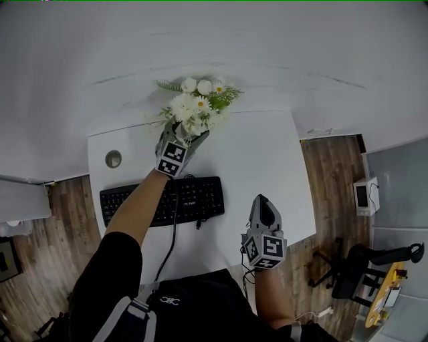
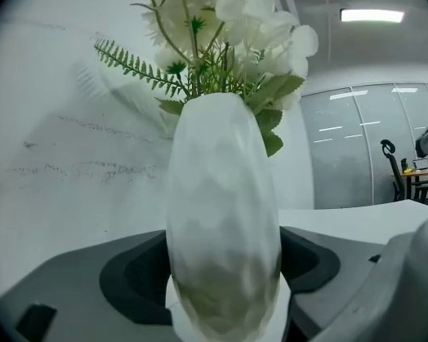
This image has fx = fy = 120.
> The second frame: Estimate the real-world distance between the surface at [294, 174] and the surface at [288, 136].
0.48 m
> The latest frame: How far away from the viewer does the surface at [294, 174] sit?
1.29 m
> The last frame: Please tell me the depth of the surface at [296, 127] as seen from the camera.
1.45 m
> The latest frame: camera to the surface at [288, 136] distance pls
1.31 m
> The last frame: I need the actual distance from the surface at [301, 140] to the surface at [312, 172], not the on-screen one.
0.50 m
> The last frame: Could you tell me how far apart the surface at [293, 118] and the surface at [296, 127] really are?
0.13 m
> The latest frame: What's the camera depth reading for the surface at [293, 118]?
1.44 m
